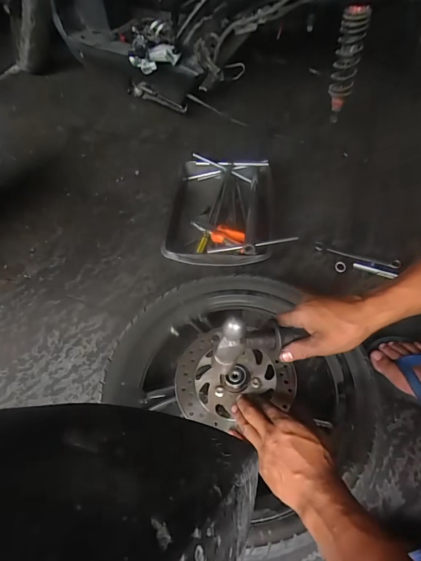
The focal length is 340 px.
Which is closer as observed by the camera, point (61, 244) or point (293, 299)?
point (293, 299)

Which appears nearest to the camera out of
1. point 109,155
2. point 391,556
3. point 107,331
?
point 391,556

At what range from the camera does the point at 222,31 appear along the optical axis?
0.85 metres

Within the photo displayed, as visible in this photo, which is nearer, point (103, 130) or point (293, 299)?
point (293, 299)

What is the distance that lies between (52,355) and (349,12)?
0.97 metres

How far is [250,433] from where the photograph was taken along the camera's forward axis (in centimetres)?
43.7

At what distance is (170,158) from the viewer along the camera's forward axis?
977 mm

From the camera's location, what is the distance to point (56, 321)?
70.2 centimetres

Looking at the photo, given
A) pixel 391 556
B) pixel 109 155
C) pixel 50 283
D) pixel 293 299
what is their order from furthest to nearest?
1. pixel 109 155
2. pixel 50 283
3. pixel 293 299
4. pixel 391 556

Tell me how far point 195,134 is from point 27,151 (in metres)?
0.52

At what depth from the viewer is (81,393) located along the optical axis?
60.9 centimetres

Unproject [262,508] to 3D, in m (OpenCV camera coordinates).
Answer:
(0.069, 0.301, 0.434)

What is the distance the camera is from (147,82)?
107.4cm

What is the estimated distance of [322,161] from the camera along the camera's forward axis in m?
0.93

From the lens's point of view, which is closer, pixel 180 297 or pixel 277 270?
pixel 180 297

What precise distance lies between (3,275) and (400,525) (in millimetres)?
882

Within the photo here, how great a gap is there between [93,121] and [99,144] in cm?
11.5

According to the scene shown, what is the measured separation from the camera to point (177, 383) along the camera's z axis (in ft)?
1.71

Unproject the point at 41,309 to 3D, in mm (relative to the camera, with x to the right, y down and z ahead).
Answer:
(-352, 61, 723)

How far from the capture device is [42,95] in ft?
4.06

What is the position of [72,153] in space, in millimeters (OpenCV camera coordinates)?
(-416, -382, 1061)

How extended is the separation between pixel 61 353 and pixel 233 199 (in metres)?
0.52

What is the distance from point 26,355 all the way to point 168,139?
716 millimetres
